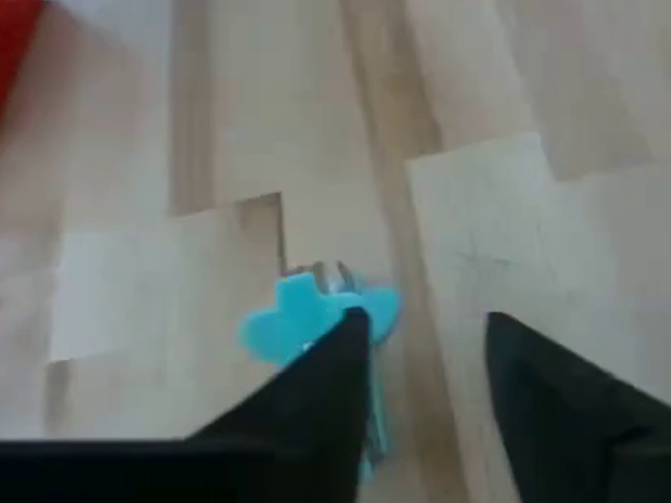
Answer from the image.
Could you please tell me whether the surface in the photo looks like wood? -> Yes, the surface looks like wood.
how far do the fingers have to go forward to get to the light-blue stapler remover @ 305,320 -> 2.3 cm.
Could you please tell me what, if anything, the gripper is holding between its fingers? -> The gripper does not appear to be holding anything between its fingers.
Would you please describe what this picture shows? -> The picture shows a light-blue object with metal prongs, which looks like a staple remover, on a pale wooden surface, with dark gripper fingers at the bottom and part of something red in the top-left corner.
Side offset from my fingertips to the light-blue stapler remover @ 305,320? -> 3.0 cm to the left.
